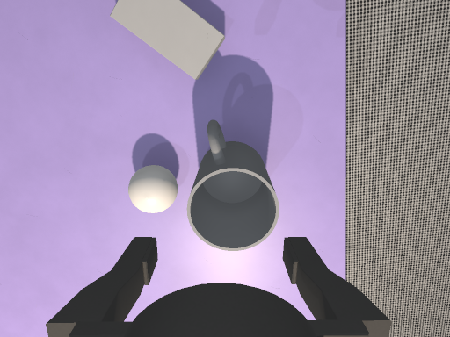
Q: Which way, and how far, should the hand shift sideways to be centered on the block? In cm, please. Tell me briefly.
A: Roughly 4.8 centimetres to the left.
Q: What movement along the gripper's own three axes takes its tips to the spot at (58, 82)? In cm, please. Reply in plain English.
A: 18.6 centimetres to the left, 8.6 centimetres up and 20.8 centimetres forward from the fingertips.
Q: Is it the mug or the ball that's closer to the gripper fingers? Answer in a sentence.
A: The ball, it's closer.
